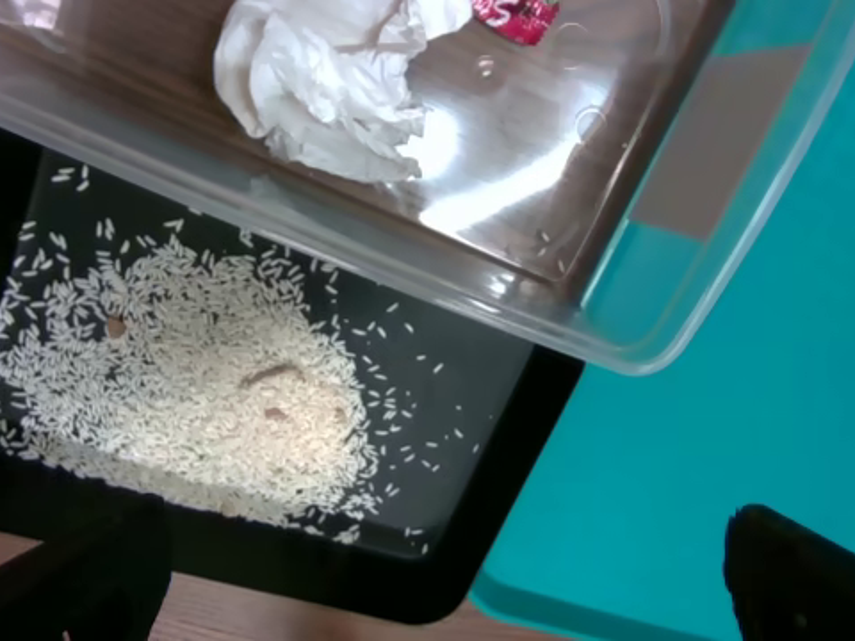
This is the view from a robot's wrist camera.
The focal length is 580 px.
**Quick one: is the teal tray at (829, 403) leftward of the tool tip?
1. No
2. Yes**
1

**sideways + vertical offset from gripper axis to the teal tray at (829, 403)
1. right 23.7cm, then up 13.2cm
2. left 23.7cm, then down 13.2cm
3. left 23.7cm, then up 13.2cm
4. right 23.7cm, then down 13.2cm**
4

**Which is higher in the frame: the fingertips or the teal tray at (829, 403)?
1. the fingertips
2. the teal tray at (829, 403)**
2

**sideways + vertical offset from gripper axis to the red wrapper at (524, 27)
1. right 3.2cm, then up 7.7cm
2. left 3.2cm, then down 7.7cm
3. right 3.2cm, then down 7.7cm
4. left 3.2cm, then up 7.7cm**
1

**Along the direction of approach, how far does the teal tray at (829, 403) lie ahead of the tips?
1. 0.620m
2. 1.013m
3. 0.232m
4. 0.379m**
3

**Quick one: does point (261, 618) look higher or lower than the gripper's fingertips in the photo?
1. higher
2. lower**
2

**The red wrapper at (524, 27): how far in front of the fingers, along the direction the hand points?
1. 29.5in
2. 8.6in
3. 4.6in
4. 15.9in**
2

